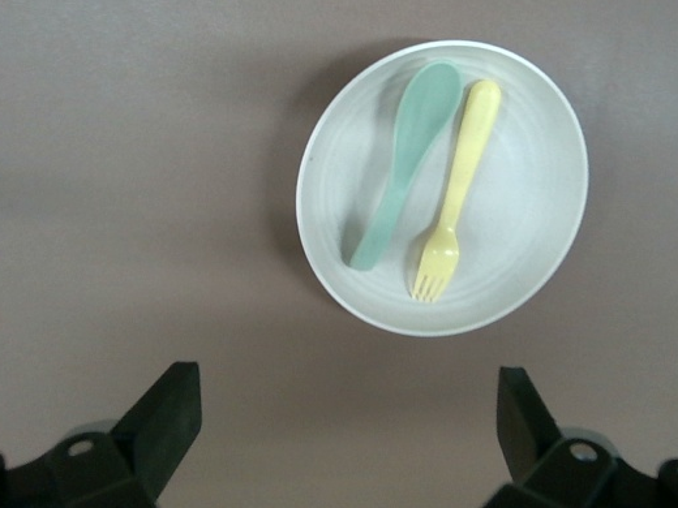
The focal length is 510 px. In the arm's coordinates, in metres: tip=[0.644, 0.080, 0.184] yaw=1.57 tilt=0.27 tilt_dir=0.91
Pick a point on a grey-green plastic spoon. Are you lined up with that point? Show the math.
Grey-green plastic spoon: at (403, 162)
Spot straight below the gripper: (310, 240)
Offset right in the picture ≈ 0.062 m
Offset up in the picture ≈ 0.046 m
Picture right, in the arm's axes = (cos(yaw), sin(yaw)) = (cos(1.57), sin(1.57)) = (0.001, 1.000)
Picture up, in the arm's axes = (-sin(yaw), cos(yaw)) = (-1.000, 0.001)
Move = offset right × picture right + offset up × picture up = 0.062 × (0.001, 1.000) + 0.046 × (-1.000, 0.001) = (-0.046, 0.062) m
New position = tip + move = (0.644, 0.080) + (-0.046, 0.062) = (0.598, 0.142) m
Distance to move = √((-0.046)² + 0.062²) = 0.077 m
Lined up (within 0.02 m)? 0.077 ≥ 0.02, so no
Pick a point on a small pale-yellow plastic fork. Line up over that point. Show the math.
Small pale-yellow plastic fork: at (456, 190)
Spot straight below the gripper: (310, 240)
Offset right in the picture ≈ 0.102 m
Offset up in the picture ≈ 0.023 m
Picture right, in the arm's axes = (cos(yaw), sin(yaw)) = (cos(1.57), sin(1.57)) = (0.001, 1.000)
Picture up, in the arm's axes = (-sin(yaw), cos(yaw)) = (-1.000, 0.001)
Move = offset right × picture right + offset up × picture up = 0.102 × (0.001, 1.000) + 0.023 × (-1.000, 0.001) = (-0.023, 0.102) m
New position = tip + move = (0.644, 0.080) + (-0.023, 0.102) = (0.621, 0.182) m
Distance to move = √((-0.023)² + 0.102²) = 0.105 m
Already lined up (within 0.02 m)? 0.105 ≥ 0.02, so no
